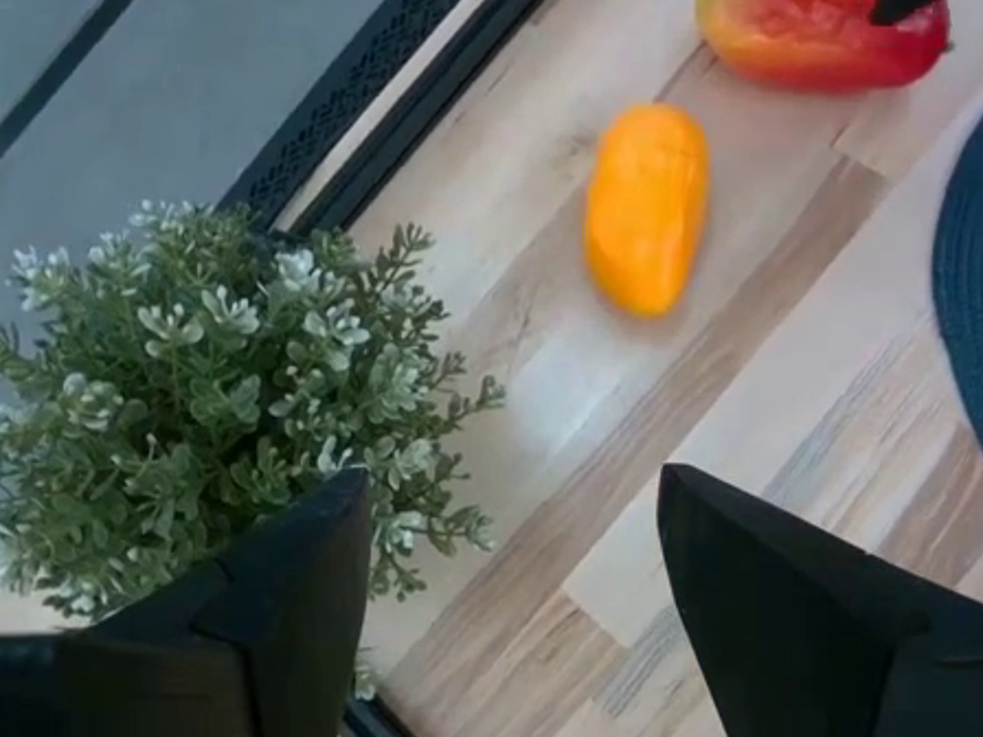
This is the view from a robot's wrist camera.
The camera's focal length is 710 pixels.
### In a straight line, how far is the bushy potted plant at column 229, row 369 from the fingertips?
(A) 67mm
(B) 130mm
B

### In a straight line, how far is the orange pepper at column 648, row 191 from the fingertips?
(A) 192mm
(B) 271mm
B

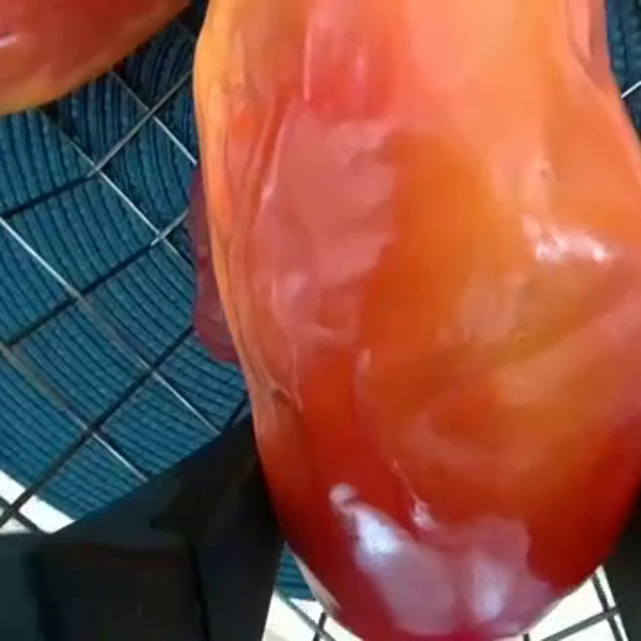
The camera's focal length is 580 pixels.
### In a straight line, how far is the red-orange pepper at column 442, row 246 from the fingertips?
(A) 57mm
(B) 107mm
A

